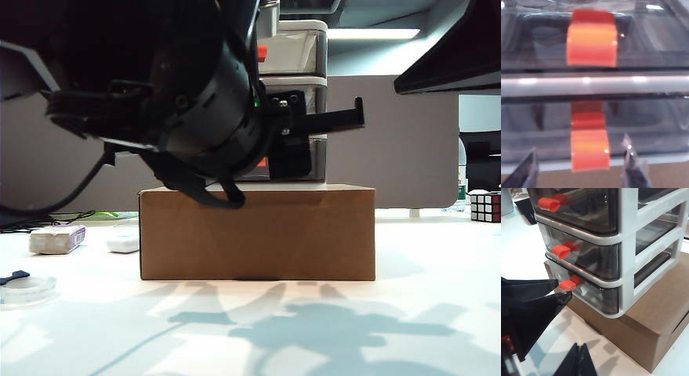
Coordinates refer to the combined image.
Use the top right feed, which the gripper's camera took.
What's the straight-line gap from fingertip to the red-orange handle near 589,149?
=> about 0.7 inches
